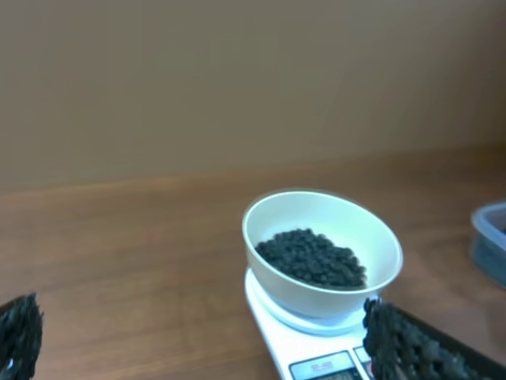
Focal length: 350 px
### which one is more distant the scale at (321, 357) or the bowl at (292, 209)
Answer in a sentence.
Of the scale at (321, 357) and the bowl at (292, 209), the one farther from the camera is the bowl.

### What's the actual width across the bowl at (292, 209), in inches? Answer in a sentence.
The breadth of the bowl at (292, 209) is about 6.3 inches.

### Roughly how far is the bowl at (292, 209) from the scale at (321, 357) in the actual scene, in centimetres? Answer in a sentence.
The bowl at (292, 209) and the scale at (321, 357) sit about 17.9 centimetres from each other.

